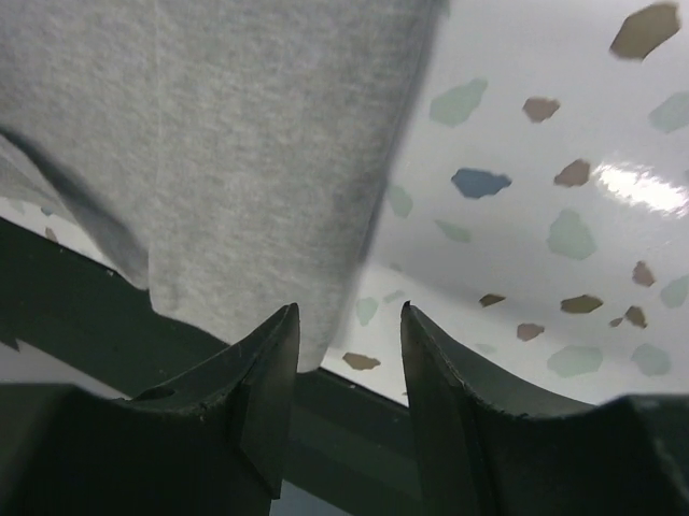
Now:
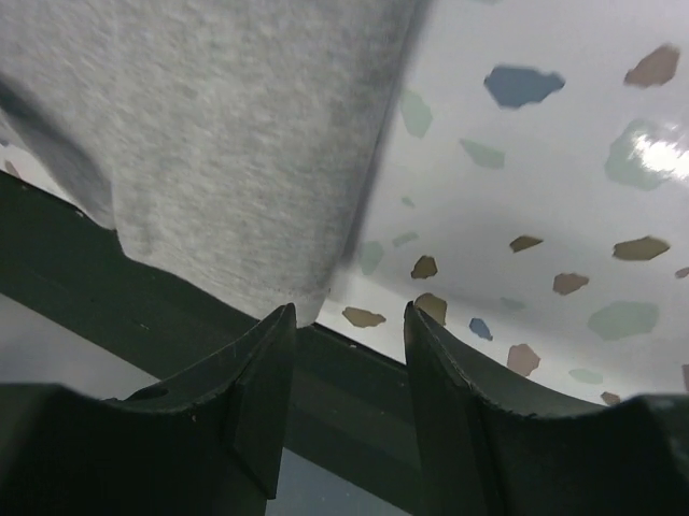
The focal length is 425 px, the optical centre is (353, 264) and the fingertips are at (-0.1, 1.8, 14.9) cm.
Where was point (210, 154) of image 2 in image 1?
[233, 229]
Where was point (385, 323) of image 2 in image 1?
[380, 365]
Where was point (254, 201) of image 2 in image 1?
[269, 267]
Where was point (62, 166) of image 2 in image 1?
[106, 237]
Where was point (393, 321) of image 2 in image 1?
[386, 364]
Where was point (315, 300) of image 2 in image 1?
[319, 348]
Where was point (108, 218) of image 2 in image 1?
[142, 281]
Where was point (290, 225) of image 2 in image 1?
[299, 286]
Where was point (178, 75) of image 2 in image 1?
[209, 169]
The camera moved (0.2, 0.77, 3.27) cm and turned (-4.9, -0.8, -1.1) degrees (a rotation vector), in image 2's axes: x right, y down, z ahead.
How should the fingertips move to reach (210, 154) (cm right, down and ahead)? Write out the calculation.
Match in image 1: (233, 229)
Lens distortion: small
With the camera's turn undone = (233, 229) rotated by (4.9, 0.8, 1.1) degrees = (239, 190)
Disparity in y = 190 - 154 = 36 px
Pixels from centre = 190 - 264 = -74 px
Depth = (focal length · move down - pixels from centre · move ahead) / disparity = (425 · 0.77 - (-74) · 3.27) / 36 = (327.25 - (-241.98)) / 36 = 569.23 / 36 = 15.8 cm
Right of the camera = (x - centre x) · depth / focal length = (210 - 353) · 15.8 / 425 = -5.3 cm
Down from the camera = (y - centre y) · depth / focal length = (154 - 264) · 15.8 / 425 = -4.1 cm
From the fingertips = (right, down, depth) - fingertips = (-5.3, -4.1, 15.8) - (-0.1, 1.8, 14.9) = (-5.2, -5.9, 0.9) cm
Is that point where the fingertips would close? no
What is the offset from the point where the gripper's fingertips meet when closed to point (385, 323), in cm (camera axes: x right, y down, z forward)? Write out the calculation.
Match in image 1: (380, 365)
Lens distortion: small
With the camera's turn undone = (380, 365) rotated by (4.9, 0.8, 1.1) degrees = (384, 328)
Disparity in y = 328 - 323 = 5 px, too small to triangulate
Depth ≈ 18.1 cm
Right of the camera = (x - centre x) · depth / focal length = (385 - 353) · 18.1 / 425 = 1.4 cm
Down from the camera = (y - centre y) · depth / focal length = (323 - 264) · 18.1 / 425 = 2.5 cm
From the fingertips = (right, down, depth) - fingertips = (1.4, 2.5, 18.1) - (-0.1, 1.8, 14.9) = (1.5, 0.7, 3.2) cm
Is that point where the fingertips would close? no
